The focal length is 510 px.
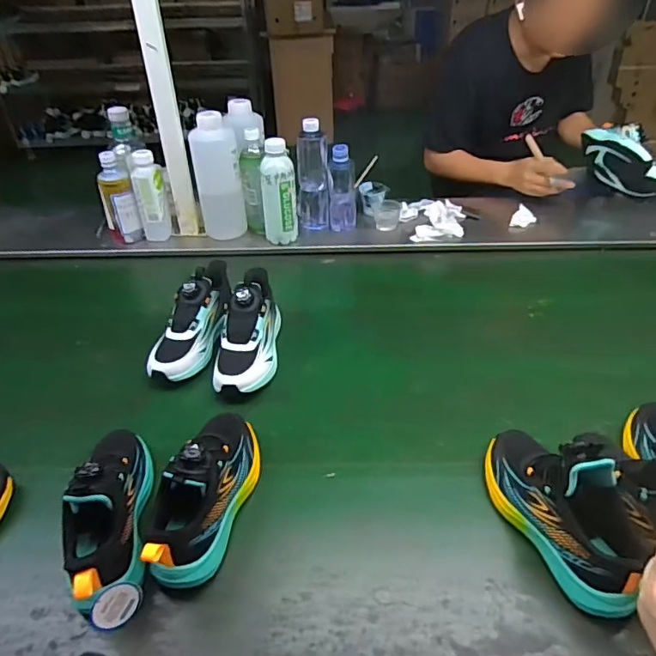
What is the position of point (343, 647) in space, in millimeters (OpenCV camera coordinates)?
(16, 313, 496)

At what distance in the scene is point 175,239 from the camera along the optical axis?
1086 millimetres

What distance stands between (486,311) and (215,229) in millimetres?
608

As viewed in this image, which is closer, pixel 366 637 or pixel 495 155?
pixel 366 637

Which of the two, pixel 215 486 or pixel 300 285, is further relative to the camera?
pixel 300 285

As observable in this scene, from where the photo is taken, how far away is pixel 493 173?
3.928ft

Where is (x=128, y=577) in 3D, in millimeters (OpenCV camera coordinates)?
(-205, 256, 522)

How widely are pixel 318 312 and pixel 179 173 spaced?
0.395 meters

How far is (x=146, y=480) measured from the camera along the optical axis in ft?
2.018

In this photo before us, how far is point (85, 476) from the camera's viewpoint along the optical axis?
0.524 metres

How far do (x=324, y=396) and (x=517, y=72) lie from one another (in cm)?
96.7

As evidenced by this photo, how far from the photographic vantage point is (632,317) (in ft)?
3.344

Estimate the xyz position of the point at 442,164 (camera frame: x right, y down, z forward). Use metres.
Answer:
(0.287, -0.409, 1.270)

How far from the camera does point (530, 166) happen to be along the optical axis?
114.3cm

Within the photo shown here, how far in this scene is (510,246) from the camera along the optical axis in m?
1.039

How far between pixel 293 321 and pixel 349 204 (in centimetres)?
27.1

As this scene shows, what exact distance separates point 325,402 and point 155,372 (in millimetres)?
255

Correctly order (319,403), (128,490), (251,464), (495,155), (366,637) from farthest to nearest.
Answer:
1. (495,155)
2. (319,403)
3. (251,464)
4. (128,490)
5. (366,637)

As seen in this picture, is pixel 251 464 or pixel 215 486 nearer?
pixel 215 486

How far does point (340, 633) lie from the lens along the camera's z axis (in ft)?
1.650

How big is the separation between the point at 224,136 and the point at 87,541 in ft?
2.455

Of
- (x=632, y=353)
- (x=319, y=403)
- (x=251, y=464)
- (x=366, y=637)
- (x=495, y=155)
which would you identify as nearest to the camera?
(x=366, y=637)

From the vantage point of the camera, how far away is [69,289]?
157.3cm
